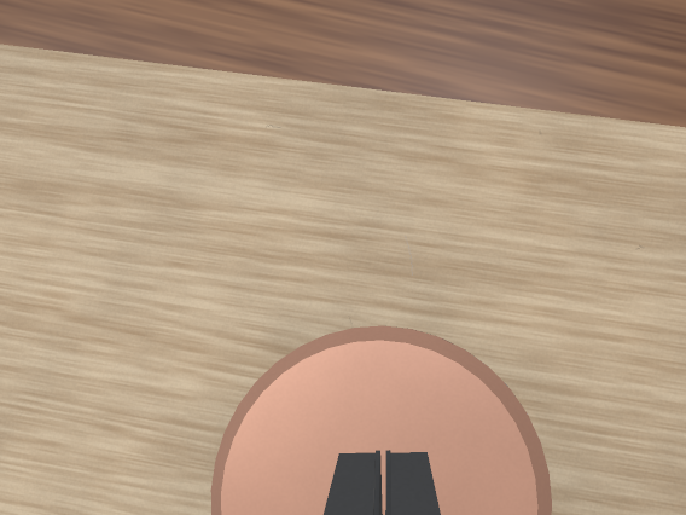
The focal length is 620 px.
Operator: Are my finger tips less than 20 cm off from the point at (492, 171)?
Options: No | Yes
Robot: Yes
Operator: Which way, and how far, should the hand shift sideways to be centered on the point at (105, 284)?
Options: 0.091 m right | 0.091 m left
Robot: 0.091 m left
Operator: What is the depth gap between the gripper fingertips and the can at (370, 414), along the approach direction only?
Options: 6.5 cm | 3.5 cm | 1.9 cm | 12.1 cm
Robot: 3.5 cm
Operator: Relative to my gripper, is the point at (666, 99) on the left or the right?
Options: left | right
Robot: right
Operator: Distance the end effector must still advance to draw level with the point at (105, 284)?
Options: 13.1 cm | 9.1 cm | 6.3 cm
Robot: 9.1 cm
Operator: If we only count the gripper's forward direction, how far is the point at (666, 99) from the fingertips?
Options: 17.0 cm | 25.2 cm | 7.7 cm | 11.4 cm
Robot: 11.4 cm
